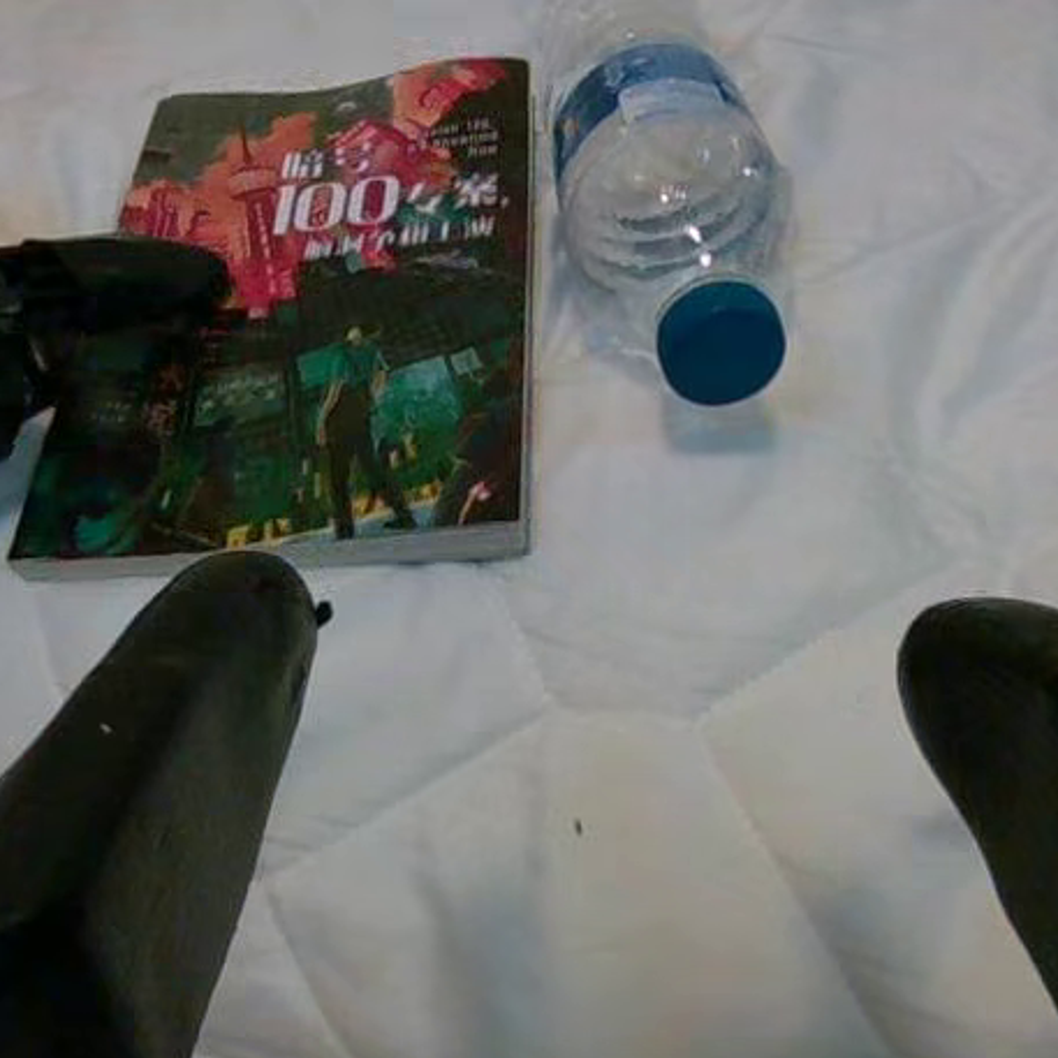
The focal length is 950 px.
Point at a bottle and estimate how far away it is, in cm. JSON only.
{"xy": [672, 184], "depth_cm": 26.5}
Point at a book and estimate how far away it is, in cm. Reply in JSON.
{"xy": [343, 417], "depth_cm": 27.4}
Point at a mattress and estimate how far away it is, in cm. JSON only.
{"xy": [616, 843], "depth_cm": 22.6}
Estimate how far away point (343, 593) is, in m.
0.26
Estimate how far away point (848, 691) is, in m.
0.23
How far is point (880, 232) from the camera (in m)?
0.31
